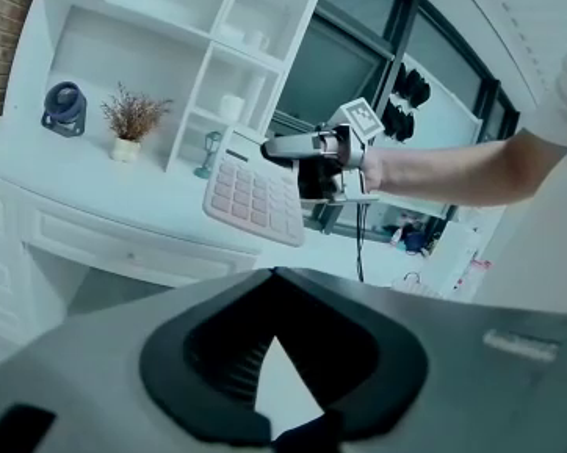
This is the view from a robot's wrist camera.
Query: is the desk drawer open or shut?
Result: Shut.
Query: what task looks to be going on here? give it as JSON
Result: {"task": "holding up a calculator with a hand-held gripper, possibly to hand it over"}
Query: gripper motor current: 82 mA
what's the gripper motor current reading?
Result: The gripper motor current reads 82 mA.
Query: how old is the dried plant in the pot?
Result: Can't tell its age from a photo.
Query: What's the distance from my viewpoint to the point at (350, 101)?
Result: 1.63 m
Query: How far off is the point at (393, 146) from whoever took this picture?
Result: 1.91 m
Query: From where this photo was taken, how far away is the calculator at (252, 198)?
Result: 0.26 m
